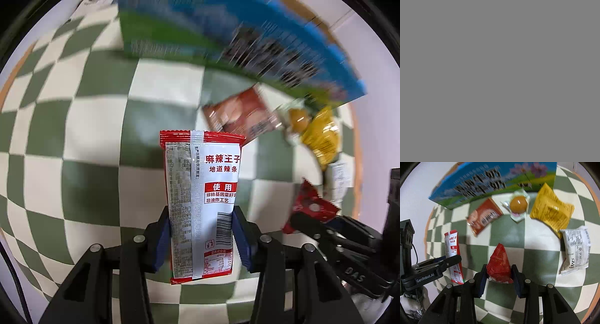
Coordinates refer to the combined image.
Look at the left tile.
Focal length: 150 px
What's the red-and-white spicy-strip packet near column 200, row 200's width in millimetres?
48
Tell me the distance between the camera and the red-and-white spicy-strip packet near column 200, row 200. Answer in millimetres.
105
Report the depth value at the checked cloth near column 95, row 139. Answer in millimetres.
156
